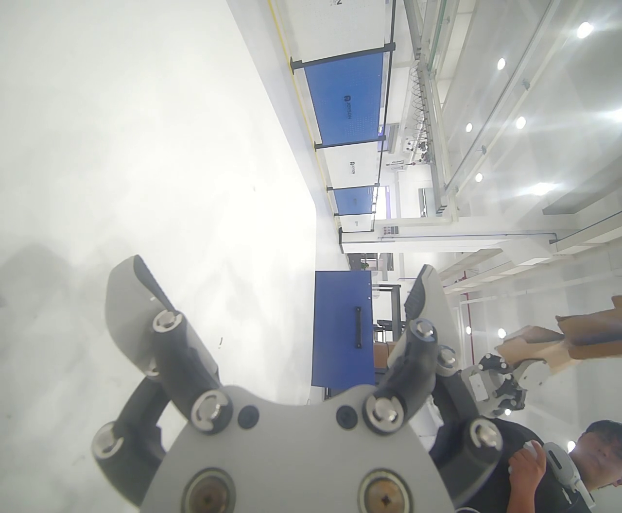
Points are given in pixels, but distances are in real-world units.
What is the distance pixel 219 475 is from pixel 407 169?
298.62 inches

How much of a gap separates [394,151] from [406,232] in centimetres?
221.6

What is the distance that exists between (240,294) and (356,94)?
142.69 inches

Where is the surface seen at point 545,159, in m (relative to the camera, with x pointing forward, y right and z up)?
(3.999, 4.572, 1.814)

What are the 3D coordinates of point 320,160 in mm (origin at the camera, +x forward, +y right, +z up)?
(4423, 363, 1838)

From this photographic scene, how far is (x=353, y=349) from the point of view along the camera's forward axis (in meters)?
0.77

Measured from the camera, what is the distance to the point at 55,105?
106 millimetres

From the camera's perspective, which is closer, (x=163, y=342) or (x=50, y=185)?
(x=163, y=342)

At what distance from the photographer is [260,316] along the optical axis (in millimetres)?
353

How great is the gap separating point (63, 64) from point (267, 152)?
301 millimetres

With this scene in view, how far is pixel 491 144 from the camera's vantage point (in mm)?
4632

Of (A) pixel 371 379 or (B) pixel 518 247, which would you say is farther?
(B) pixel 518 247

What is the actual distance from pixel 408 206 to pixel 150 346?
742.4 cm

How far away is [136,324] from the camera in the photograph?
77 mm

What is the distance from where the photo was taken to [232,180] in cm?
27.9

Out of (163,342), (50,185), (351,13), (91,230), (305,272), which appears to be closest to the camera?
(163,342)

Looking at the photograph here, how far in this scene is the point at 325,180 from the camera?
16.376ft

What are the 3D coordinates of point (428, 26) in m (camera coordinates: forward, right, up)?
(4.430, 2.620, 4.761)

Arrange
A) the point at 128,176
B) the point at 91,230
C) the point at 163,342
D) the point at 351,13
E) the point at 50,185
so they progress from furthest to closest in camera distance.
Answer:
the point at 351,13, the point at 128,176, the point at 91,230, the point at 50,185, the point at 163,342

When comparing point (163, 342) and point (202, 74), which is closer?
point (163, 342)

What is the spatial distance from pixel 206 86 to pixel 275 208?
0.722 ft

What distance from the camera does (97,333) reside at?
0.13 metres

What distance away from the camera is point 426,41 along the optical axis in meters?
4.68
